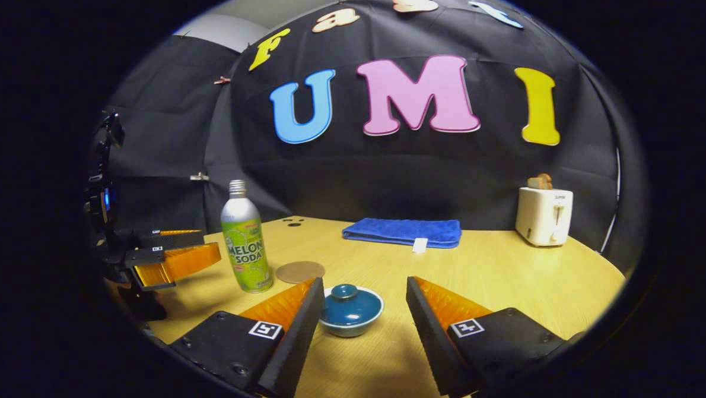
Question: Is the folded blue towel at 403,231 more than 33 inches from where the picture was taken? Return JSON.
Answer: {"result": false}

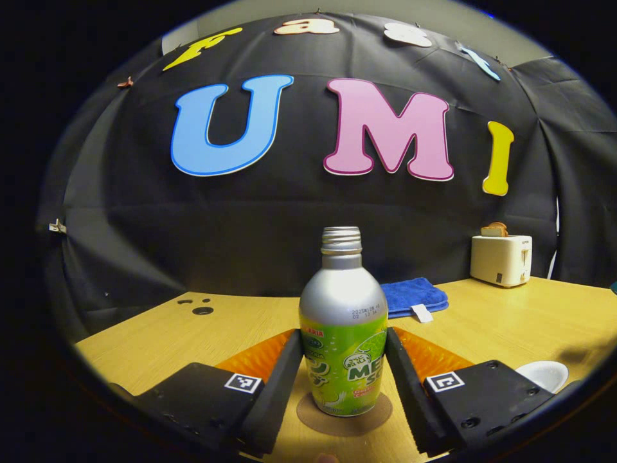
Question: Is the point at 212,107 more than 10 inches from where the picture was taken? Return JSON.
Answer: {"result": true}

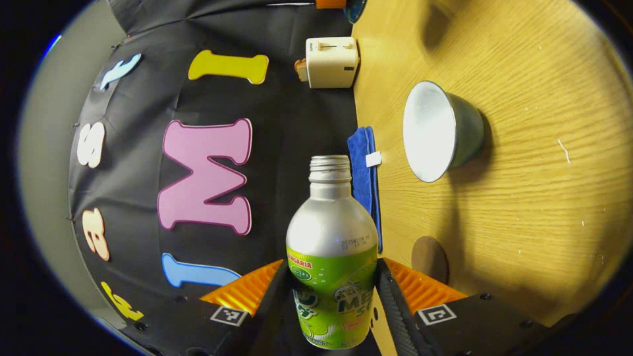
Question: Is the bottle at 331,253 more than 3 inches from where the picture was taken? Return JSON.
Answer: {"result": true}

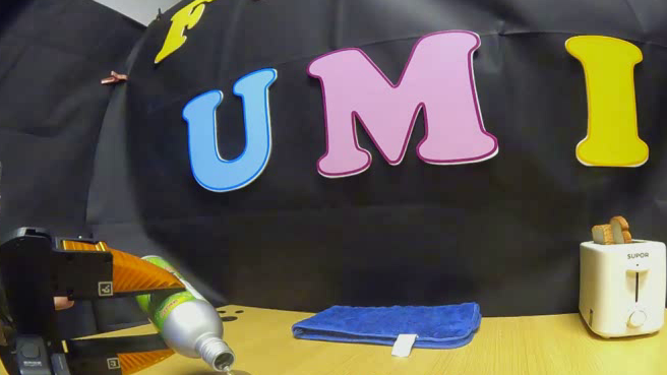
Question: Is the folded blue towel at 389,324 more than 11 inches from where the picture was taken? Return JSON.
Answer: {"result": true}

